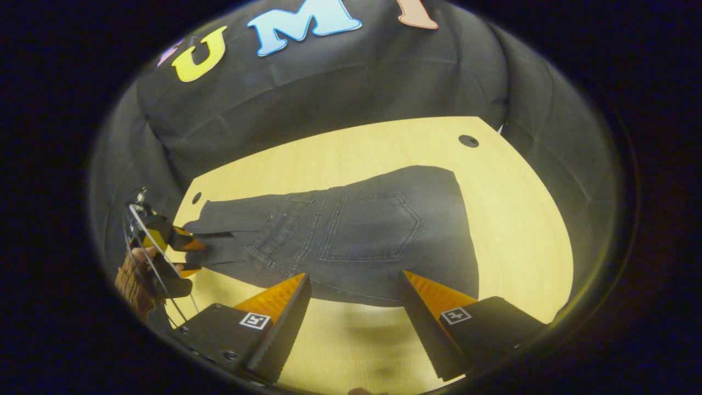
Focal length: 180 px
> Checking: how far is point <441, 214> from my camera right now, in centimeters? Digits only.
21.7
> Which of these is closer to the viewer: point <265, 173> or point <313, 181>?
point <313, 181>
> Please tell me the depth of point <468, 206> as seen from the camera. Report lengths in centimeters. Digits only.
25.0
